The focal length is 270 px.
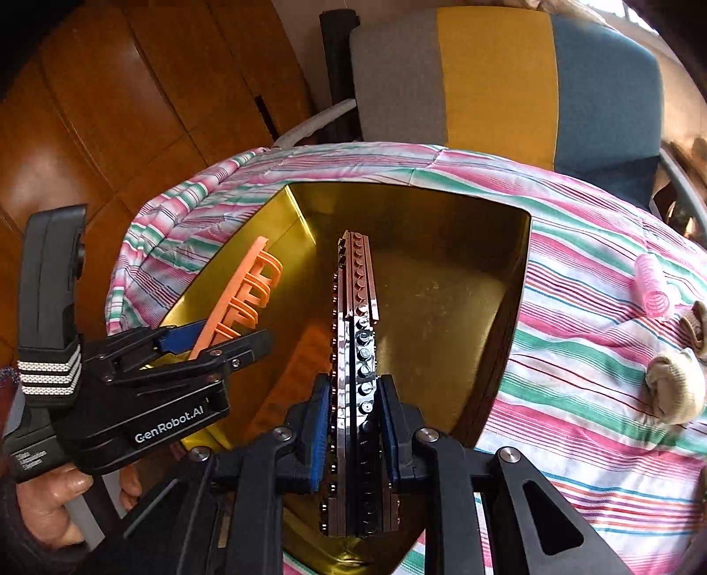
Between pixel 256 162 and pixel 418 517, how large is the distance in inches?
29.21

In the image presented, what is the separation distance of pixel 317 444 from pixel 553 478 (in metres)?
0.159

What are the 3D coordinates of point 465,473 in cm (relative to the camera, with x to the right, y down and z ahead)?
(3.1, 4.4, 6.0)

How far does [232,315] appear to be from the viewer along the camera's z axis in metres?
0.171

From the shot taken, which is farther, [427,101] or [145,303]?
[427,101]

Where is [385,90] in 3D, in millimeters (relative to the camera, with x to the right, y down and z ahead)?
(119, -809, 748)

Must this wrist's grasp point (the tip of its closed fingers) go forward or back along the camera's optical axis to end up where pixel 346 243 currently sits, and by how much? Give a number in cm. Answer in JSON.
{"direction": "forward", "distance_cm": 3.1}

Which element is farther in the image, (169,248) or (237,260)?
(169,248)

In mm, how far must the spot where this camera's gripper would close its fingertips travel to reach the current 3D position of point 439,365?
81

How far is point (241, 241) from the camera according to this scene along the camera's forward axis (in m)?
0.279

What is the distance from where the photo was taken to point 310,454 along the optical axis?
2.85 inches

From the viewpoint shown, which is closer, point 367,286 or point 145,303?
point 367,286

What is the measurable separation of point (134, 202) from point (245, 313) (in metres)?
1.022

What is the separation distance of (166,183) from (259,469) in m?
1.183

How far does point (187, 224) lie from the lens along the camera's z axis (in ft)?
1.651

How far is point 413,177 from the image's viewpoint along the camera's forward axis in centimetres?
31.7

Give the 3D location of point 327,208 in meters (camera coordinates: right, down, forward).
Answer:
(-0.030, -0.122, 0.305)

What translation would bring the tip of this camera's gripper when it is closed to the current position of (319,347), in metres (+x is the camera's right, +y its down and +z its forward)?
(-0.028, -0.007, 0.090)

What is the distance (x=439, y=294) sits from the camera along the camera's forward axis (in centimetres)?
21.5

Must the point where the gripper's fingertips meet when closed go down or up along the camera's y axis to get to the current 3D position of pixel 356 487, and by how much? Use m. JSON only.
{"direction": "down", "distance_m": 0.031}

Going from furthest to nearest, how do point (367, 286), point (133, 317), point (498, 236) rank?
point (133, 317), point (498, 236), point (367, 286)

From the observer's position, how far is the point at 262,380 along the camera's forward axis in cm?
21.7

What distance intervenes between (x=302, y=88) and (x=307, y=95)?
58 millimetres

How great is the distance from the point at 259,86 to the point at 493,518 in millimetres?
1529

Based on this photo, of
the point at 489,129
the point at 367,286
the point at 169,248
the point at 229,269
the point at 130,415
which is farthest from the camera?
the point at 489,129

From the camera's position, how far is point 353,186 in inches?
10.27

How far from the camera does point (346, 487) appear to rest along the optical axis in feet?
0.292
